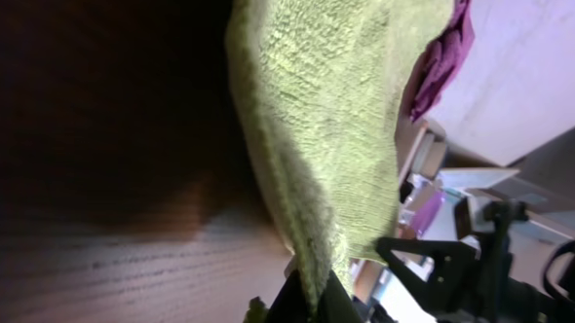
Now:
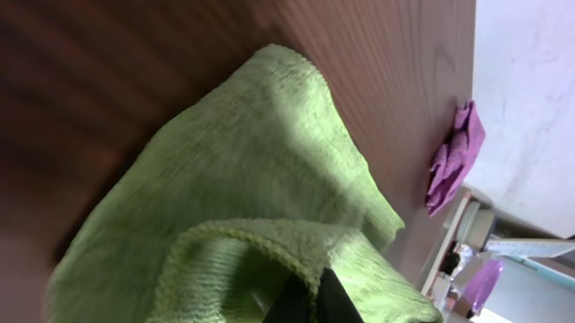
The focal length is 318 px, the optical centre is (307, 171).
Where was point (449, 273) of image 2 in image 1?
[402, 202]
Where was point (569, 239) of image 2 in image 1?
[507, 167]
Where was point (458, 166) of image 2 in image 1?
[449, 67]
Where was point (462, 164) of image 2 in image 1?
[453, 65]
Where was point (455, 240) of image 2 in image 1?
[410, 171]
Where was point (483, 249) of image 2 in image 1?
[434, 178]
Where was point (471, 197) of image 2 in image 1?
[427, 129]
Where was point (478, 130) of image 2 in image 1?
[469, 30]
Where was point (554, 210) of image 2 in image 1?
[501, 137]
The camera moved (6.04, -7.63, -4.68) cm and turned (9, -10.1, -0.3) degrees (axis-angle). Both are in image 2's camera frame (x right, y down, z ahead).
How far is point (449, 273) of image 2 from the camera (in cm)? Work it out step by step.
Match in image 1: (402, 202)
Lens distortion: small
Without the rotation = (402, 202) rotated by (-9, 10.1, 0.3) degrees = (471, 259)
Shift in x = 471 - 449 = 22 px
Pixels from centre = 471 - 307 = 164 px
Depth = (focal length · move right - pixels from centre · move ahead) / shift = (318 · 6.04 - 164 · (-4.68)) / 22 = (1920.72 - (-767.52)) / 22 = 2688.24 / 22 = 122.2 cm
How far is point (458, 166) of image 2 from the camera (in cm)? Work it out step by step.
Match in image 1: (449, 67)
Lens distortion: small
Without the rotation = (449, 67) rotated by (-9, 10.1, 0.3) degrees = (516, 114)
Shift in x = 516 - 458 = 58 px
Pixels from centre = 516 - 307 = 209 px
Depth = (focal length · move right - pixels from centre · move ahead) / shift = (318 · 6.04 - 209 · (-4.68)) / 58 = (1920.72 - (-978.12)) / 58 = 2898.84 / 58 = 50.0 cm
